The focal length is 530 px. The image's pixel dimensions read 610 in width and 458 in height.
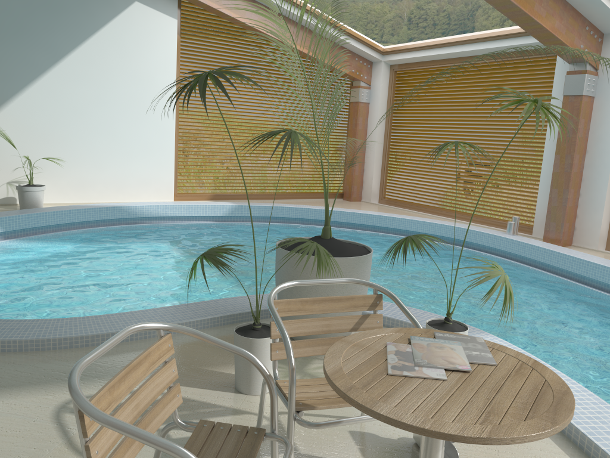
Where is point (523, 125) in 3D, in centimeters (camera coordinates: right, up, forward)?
(376, 178, 908)

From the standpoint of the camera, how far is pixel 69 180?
8.86 meters

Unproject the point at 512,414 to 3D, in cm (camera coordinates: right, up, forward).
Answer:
(52, -46, 132)

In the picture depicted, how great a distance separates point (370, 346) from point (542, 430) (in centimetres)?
58

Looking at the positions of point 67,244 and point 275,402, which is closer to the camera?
point 275,402

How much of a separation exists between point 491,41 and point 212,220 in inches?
226

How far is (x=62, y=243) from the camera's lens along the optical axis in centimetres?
716

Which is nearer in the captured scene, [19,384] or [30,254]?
[19,384]

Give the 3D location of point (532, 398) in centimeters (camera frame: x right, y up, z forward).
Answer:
(61, -45, 141)

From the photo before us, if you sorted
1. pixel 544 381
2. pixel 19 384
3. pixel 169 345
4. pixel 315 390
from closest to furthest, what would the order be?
pixel 544 381 < pixel 169 345 < pixel 315 390 < pixel 19 384

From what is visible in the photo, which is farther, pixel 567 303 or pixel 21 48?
pixel 21 48

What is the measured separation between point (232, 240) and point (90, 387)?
5.38 m

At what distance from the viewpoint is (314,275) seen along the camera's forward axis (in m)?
3.30

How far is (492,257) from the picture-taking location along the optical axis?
8019mm

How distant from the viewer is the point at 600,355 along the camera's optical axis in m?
4.38

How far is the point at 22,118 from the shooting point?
832 centimetres

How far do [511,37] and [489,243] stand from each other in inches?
135

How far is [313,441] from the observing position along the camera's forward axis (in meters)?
2.42

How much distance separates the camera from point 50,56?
839 cm

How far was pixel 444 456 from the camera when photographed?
7.61ft

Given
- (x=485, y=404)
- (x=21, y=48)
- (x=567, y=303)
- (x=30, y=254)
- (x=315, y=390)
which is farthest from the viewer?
(x=21, y=48)

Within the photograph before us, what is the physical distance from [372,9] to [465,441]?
16.6m

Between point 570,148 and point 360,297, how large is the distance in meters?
6.50
